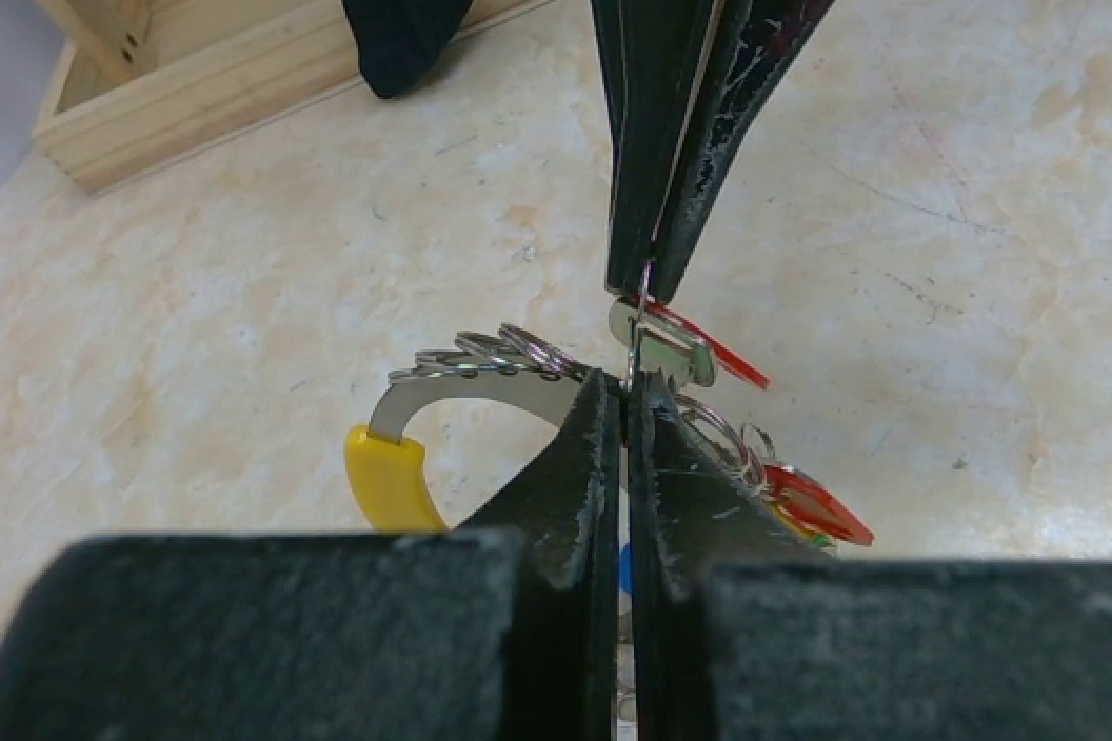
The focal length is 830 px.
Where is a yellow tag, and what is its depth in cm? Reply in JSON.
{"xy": [386, 472], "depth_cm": 17.9}
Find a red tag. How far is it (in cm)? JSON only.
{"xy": [803, 497], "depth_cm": 19.3}
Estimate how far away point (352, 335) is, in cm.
37.7
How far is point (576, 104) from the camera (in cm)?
43.4
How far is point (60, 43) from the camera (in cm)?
62.0
